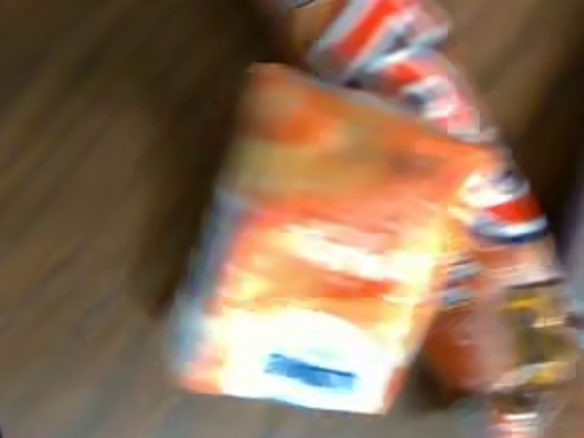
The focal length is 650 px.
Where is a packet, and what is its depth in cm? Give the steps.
Location: (308, 298)
Opposite edges: (277, 399), (375, 101)
Size in the image = √((375 - 277)² + (399 - 101)²) = 314 px
True size ≈ 7.5 cm
Distance = focal length · true size / size in the image = 650 · 7.5 / 314 = 15.5 cm
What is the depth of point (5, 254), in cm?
16.6
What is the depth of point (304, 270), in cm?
14.9
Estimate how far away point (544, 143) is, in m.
0.219
